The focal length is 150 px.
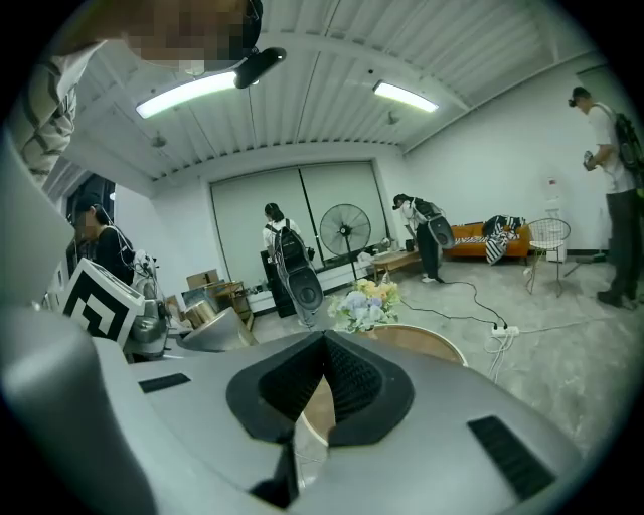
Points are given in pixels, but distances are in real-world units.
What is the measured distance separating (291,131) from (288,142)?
28.4 cm

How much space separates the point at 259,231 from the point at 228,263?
2.500ft

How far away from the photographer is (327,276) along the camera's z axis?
2.727 meters

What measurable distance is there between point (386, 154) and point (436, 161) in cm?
110.4

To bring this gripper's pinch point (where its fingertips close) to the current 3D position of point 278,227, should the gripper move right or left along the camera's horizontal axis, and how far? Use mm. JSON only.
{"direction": "left", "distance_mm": 480}

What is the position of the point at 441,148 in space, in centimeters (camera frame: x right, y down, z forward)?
(241.6, -226.9, 228.5)

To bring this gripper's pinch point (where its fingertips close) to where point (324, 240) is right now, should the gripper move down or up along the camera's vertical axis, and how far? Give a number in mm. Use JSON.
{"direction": "up", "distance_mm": 314}

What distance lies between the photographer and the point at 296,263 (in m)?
1.600

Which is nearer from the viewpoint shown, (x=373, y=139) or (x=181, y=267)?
(x=181, y=267)

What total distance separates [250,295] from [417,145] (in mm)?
4699

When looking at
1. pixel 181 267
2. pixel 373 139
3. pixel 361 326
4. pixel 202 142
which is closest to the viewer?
pixel 361 326

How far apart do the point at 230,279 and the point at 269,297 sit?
0.763m

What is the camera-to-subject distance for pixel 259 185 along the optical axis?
8.262ft

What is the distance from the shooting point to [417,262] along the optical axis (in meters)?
2.563

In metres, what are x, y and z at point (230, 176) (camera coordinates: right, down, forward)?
(-1.653, -1.458, 2.292)

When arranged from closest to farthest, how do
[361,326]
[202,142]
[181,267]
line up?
1. [361,326]
2. [202,142]
3. [181,267]

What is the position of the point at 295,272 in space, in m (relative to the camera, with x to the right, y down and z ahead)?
(-0.301, 0.145, 1.590)

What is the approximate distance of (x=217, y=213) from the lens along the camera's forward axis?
233.7 centimetres

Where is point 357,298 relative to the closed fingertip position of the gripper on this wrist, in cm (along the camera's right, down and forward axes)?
(11.3, 7.3, 36.0)

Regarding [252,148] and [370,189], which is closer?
[252,148]

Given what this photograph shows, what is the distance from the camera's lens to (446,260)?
8.505 ft

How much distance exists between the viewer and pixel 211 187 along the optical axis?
227.5 centimetres

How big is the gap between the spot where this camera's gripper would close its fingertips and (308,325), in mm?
1769

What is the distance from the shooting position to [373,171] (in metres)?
3.116

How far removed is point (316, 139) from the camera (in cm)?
241.0

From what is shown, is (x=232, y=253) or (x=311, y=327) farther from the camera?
(x=232, y=253)

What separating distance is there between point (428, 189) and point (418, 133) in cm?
129.8
